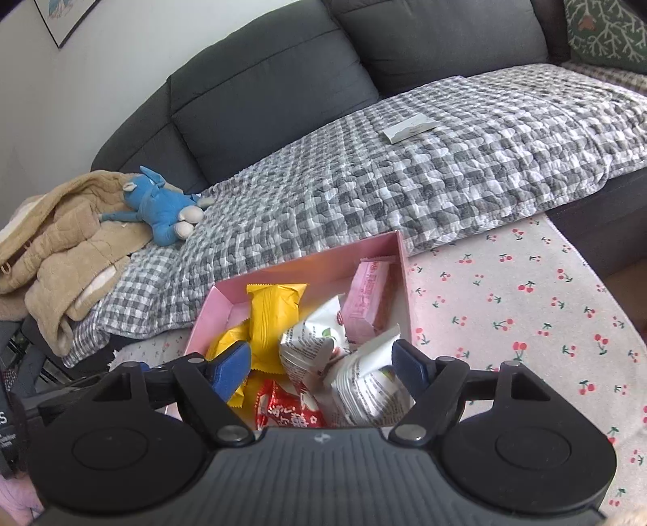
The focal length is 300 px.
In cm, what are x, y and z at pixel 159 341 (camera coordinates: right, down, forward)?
(-28.6, 11.8, 47.2)

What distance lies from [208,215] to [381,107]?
47.9cm

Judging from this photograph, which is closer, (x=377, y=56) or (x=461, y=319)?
(x=461, y=319)

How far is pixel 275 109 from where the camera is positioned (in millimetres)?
714

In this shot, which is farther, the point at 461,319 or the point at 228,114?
the point at 228,114

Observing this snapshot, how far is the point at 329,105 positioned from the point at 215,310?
60.4 centimetres

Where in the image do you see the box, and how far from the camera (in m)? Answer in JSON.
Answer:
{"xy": [307, 259], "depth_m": 0.339}

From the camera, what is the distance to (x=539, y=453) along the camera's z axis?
1.59 inches

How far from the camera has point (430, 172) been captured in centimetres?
32.1

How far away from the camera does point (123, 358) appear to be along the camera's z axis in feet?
1.63

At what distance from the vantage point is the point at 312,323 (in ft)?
0.81

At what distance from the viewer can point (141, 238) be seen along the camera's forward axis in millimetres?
769

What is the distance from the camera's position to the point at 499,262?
0.27 meters

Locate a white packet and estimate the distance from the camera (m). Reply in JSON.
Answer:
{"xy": [364, 384], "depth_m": 0.198}

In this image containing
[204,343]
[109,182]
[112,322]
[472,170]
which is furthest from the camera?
[109,182]

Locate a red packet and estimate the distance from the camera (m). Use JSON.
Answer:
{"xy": [289, 413], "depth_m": 0.221}

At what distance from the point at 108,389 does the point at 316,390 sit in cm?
18.1

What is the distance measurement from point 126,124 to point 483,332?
4.118 ft

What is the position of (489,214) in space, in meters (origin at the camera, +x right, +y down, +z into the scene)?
(0.184, -0.067, 0.290)

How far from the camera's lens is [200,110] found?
750mm
